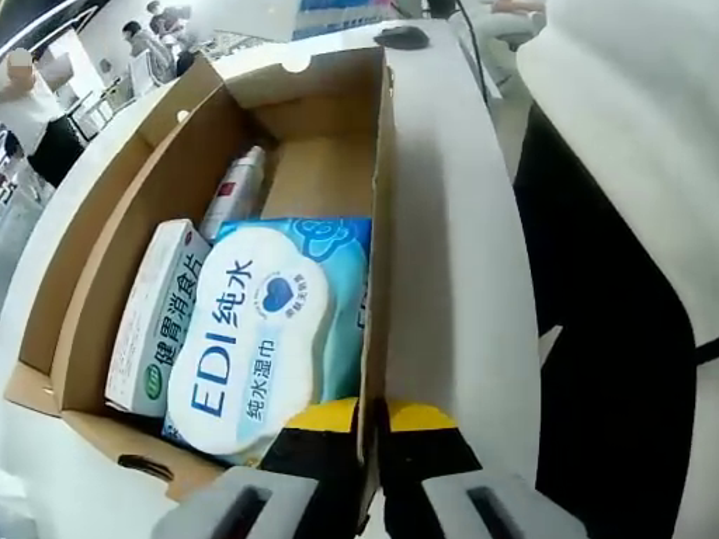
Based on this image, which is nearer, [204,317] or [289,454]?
[289,454]

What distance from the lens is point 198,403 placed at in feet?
0.350

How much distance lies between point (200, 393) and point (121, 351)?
61 millimetres

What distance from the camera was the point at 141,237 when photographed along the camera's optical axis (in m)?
0.150

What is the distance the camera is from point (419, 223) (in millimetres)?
211

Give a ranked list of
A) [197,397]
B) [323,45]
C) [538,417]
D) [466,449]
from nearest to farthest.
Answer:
[466,449]
[197,397]
[538,417]
[323,45]

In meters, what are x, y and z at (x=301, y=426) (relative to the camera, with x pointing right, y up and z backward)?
(-0.019, -0.050, -0.085)

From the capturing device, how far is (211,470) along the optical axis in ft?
0.280

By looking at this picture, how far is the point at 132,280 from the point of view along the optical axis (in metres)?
0.143

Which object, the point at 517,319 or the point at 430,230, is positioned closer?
the point at 517,319

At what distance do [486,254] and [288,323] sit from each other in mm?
140

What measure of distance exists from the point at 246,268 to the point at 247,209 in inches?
4.21

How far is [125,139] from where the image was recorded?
0.485 metres

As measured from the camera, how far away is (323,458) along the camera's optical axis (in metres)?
0.067

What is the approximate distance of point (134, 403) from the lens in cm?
10.6

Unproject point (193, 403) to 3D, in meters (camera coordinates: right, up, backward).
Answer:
(-0.074, -0.059, -0.107)

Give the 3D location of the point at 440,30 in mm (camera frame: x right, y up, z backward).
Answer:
(161, 486, -442)

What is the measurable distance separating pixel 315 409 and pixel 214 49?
3.491m

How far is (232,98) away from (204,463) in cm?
28.4

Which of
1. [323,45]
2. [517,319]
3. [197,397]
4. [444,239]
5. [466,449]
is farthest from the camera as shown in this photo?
[323,45]

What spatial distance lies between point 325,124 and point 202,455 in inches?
10.83

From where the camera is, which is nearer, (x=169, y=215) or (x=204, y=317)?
(x=204, y=317)

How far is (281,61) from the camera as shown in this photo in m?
0.464
